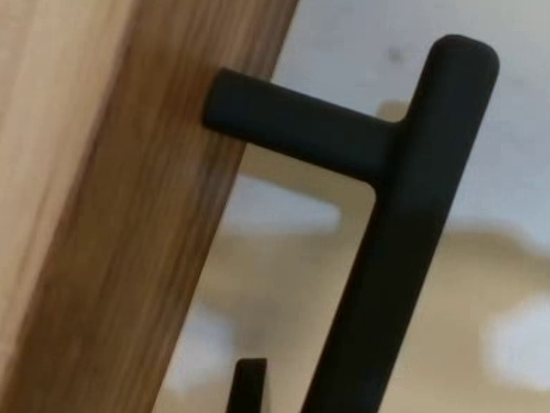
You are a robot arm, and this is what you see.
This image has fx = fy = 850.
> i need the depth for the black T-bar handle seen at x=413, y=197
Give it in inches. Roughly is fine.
7
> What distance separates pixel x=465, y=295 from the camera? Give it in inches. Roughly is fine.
9
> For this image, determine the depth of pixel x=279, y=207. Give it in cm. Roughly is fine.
25
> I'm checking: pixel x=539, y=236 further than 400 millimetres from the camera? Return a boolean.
false
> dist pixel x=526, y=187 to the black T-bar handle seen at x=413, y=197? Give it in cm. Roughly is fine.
8
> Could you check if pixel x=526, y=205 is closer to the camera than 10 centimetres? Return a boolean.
false
